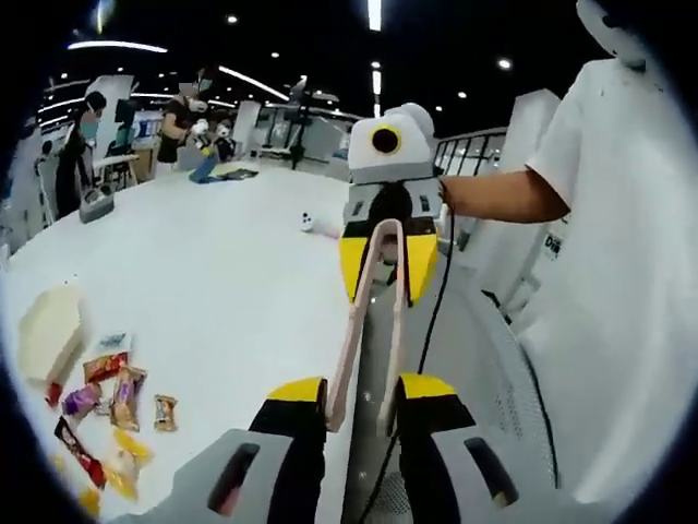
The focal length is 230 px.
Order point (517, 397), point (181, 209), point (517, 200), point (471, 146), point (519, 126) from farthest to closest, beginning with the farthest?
point (471, 146), point (519, 126), point (181, 209), point (517, 200), point (517, 397)

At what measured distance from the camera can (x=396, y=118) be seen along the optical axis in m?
0.169

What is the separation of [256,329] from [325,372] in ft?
0.383

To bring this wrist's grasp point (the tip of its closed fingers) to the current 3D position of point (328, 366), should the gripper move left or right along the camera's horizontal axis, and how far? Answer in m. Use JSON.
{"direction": "left", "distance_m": 0.033}

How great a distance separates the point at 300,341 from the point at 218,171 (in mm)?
1310

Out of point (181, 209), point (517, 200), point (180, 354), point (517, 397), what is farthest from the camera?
point (181, 209)

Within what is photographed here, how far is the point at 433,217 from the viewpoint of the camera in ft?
0.528

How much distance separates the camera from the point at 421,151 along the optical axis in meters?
0.179

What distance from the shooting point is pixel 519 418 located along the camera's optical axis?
0.119 meters

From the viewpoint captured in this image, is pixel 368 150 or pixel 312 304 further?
pixel 312 304

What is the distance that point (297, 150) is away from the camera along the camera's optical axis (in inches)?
74.54

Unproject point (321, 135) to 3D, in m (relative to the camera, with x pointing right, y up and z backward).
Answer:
(-0.829, 3.177, -4.855)

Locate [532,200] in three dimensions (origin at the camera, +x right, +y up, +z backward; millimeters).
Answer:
(263, 102, -259)

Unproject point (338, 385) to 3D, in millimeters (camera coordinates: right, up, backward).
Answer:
(-8, -54, -97)

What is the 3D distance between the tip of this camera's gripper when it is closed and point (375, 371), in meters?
0.198

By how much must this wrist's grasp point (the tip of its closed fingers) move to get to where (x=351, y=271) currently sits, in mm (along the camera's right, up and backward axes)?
(0, 49, -18)

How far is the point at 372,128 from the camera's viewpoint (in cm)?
17.4

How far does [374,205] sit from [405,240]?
6.0 cm

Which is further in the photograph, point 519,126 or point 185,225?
point 519,126

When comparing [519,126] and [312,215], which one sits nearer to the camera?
[312,215]

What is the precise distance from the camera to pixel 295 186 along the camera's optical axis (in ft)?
3.767

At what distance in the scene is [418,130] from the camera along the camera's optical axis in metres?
0.172

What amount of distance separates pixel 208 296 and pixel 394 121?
36.1 cm

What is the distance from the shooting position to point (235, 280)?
1.252ft

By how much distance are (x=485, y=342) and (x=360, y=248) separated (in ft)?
0.556

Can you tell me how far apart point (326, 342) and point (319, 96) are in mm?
5942

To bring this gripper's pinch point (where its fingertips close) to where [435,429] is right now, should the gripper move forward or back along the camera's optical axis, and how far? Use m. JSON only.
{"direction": "back", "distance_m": 0.068}
